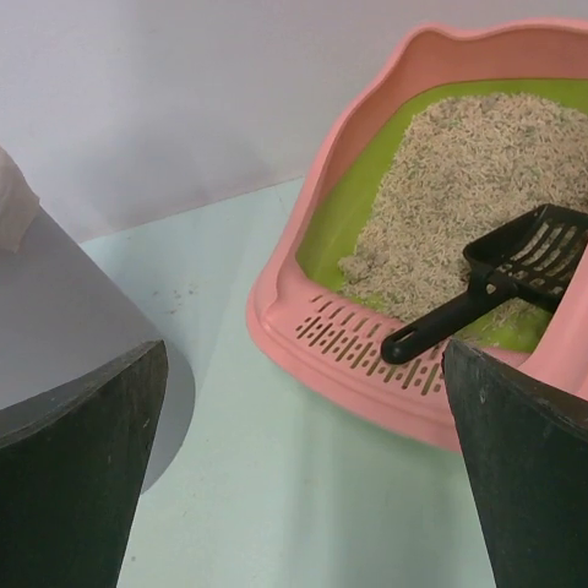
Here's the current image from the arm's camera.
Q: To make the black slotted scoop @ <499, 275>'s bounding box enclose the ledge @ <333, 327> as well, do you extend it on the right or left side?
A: left
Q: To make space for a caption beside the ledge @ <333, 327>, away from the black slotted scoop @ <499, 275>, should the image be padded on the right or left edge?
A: left
